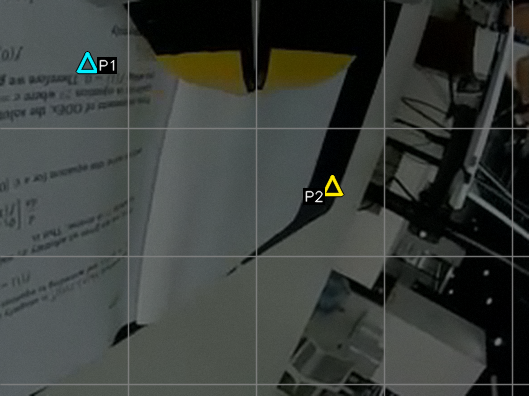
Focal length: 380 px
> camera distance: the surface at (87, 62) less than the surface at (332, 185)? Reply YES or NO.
YES
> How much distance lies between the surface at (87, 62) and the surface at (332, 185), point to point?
0.309 metres
